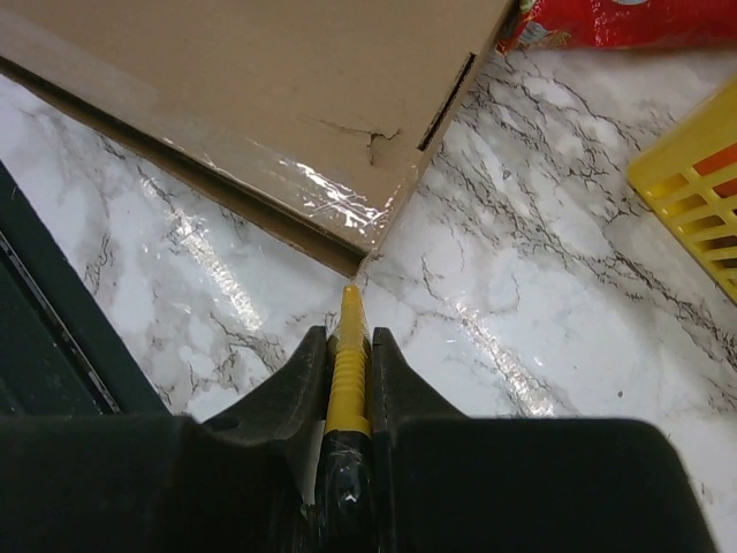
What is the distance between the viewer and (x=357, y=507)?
0.252ft

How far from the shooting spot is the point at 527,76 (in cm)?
30.1

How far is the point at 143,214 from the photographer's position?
30.6 cm

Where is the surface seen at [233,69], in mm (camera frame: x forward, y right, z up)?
(244, -75, 114)

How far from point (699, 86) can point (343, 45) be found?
0.784ft

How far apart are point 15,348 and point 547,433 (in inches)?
14.81

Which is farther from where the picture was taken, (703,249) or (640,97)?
(640,97)

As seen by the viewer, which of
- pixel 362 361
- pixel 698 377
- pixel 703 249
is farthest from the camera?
pixel 698 377

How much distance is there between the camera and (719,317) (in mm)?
292

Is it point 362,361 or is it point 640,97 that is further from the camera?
point 640,97

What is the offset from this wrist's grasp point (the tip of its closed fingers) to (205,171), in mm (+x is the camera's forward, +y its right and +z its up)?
(98, -85, 79)

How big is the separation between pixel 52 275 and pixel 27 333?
43 millimetres

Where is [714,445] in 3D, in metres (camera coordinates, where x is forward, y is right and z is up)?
(0.289, 0.222, -0.108)

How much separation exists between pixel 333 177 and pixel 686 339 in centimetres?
25.0

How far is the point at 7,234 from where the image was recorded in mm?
312

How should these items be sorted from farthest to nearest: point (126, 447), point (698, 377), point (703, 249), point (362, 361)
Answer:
point (698, 377) → point (703, 249) → point (362, 361) → point (126, 447)

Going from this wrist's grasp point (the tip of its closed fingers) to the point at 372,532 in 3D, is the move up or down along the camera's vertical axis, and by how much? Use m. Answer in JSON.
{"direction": "down", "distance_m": 0.023}

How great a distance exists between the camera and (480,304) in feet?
0.973

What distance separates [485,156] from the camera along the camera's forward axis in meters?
0.300

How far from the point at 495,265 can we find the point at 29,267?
12.61 inches

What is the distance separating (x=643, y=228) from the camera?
0.968 ft

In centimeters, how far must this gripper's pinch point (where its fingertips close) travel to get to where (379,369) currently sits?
4.4

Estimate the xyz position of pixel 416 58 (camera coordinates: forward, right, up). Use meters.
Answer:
(0.241, 0.024, 0.118)

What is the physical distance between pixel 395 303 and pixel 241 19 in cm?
18.9

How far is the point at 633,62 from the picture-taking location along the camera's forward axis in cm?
29.9

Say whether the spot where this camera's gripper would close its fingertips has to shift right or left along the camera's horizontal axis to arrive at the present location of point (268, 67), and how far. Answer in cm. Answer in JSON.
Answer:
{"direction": "left", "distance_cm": 5.0}

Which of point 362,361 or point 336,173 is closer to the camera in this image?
point 362,361
